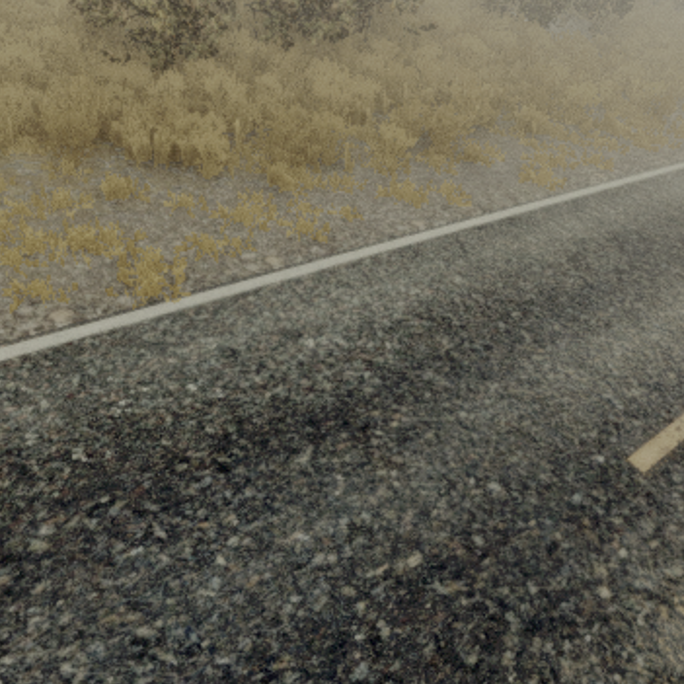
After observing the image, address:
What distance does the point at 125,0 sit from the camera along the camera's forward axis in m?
9.90

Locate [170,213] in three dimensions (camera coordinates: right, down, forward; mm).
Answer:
(-1960, -1404, 7303)

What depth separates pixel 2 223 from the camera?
6314mm

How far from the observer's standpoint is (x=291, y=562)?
3.79 meters

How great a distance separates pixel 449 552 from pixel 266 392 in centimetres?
191

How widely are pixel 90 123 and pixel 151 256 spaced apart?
2446mm

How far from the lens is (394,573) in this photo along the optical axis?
3.89 metres

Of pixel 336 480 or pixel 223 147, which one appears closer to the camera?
pixel 336 480

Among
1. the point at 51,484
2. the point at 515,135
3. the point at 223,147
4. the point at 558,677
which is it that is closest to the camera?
the point at 558,677

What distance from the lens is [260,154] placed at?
9030 mm

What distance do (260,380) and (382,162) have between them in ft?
17.6

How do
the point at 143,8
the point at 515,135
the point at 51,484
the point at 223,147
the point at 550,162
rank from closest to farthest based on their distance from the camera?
the point at 51,484 < the point at 223,147 < the point at 143,8 < the point at 550,162 < the point at 515,135

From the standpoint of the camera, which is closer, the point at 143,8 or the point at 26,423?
the point at 26,423

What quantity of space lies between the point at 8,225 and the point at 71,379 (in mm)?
2508

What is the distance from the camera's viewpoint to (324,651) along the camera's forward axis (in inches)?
133

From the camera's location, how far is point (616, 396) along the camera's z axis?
597cm

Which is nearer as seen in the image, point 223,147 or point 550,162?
point 223,147

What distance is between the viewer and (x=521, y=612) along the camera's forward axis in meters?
3.87

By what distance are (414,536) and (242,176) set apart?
5746 mm

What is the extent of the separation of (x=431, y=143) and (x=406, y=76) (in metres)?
1.80

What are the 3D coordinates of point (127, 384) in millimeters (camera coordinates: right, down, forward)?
(-1663, 358, 4777)

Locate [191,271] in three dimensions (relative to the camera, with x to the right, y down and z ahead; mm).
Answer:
(-1535, -667, 6458)

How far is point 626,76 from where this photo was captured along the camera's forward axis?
16.8 m
